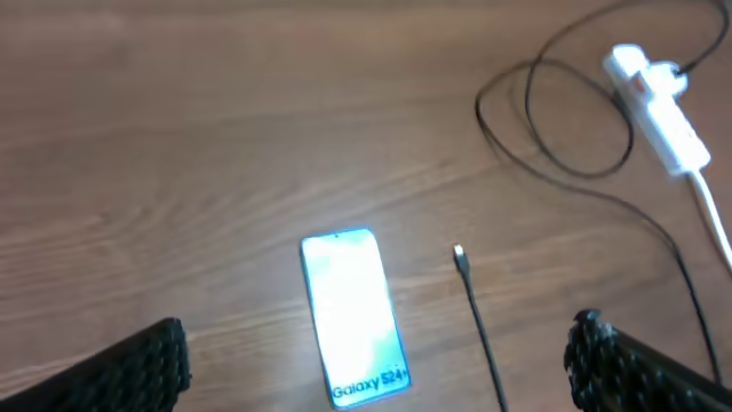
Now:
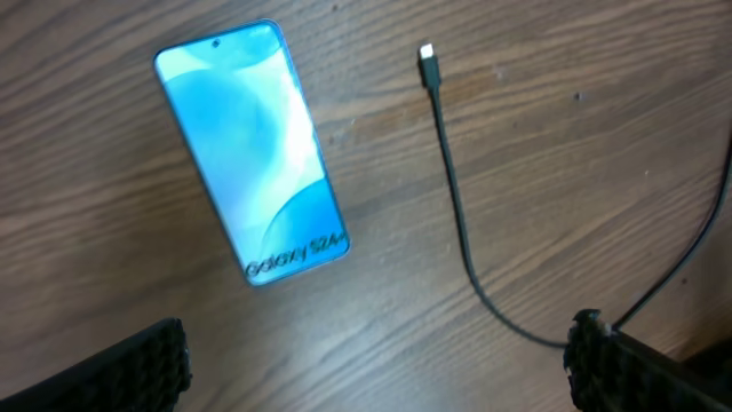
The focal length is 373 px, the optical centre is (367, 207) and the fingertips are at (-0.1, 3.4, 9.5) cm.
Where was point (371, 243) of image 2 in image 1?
[425, 383]
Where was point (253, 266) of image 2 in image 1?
[339, 388]
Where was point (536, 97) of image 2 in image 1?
[536, 285]
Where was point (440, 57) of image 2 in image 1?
[468, 254]
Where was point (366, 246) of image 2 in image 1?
[422, 386]
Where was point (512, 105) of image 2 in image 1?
[520, 289]
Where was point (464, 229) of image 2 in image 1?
[499, 381]
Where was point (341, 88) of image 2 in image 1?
[404, 268]
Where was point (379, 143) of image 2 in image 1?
[430, 306]
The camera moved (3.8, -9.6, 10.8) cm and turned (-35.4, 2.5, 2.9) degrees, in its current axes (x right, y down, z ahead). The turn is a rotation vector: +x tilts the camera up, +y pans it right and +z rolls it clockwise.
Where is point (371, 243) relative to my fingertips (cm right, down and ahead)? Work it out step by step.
Same point in image 1: (425, 383)
Lens distortion: small
Without the rotation = (425, 383) rotated by (35.4, -2.5, -2.9) degrees = (406, 138)
Shift in y = 138 - 243 = -105 px
Pixels from centre = 138 - 207 = -69 px
Depth = (focal length * move down - pixels from centre * move ahead) / shift = (373 * (-9.6) - (-69) * 10.8) / (-105) = (-3580.8 - (-745.2)) / (-105) = -2835.6 / (-105) = 27.0 cm
Right of the camera = (x - centre x) * depth / focal length = (371 - 367) * 27.0 / 373 = 0.3 cm
Down from the camera = (y - centre y) * depth / focal length = (243 - 207) * 27.0 / 373 = 2.6 cm
From the fingertips = (right, down, depth) - fingertips = (0.3, 2.6, 27.0) - (-0.1, 3.4, 9.5) = (0.4, -0.8, 17.5) cm
Is that point where the fingertips would close? no
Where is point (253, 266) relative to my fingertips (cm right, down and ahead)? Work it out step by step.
Same point in image 1: (339, 388)
Lens distortion: small
Without the rotation = (339, 388) rotated by (35.4, -2.5, -2.9) degrees = (328, 146)
Shift in y = 146 - 266 = -120 px
Pixels from centre = 146 - 207 = -61 px
Depth = (focal length * move down - pixels from centre * move ahead) / shift = (373 * (-9.6) - (-61) * 10.8) / (-120) = (-3580.8 - (-658.8)) / (-120) = -2922 / (-120) = 24.4 cm
Right of the camera = (x - centre x) * depth / focal length = (253 - 367) * 24.4 / 373 = -7.5 cm
Down from the camera = (y - centre y) * depth / focal length = (266 - 207) * 24.4 / 373 = 3.9 cm
From the fingertips = (right, down, depth) - fingertips = (-7.5, 3.9, 24.4) - (-0.1, 3.4, 9.5) = (-7.4, 0.5, 14.9) cm
Is that point where the fingertips would close? no
